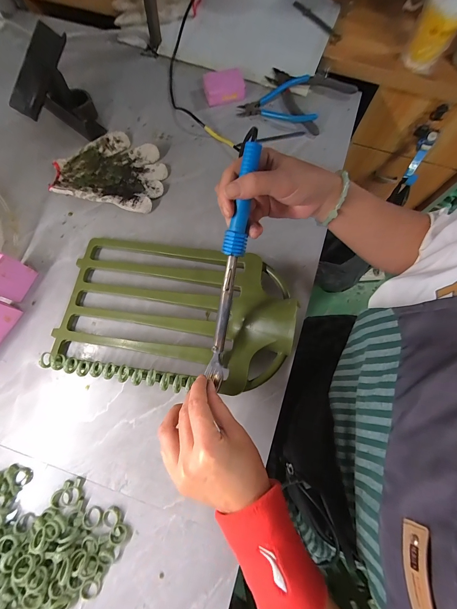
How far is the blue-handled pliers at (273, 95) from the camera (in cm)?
51.3
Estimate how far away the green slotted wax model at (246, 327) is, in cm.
36.7
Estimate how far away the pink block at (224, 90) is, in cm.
52.0
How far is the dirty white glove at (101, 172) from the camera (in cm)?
46.4
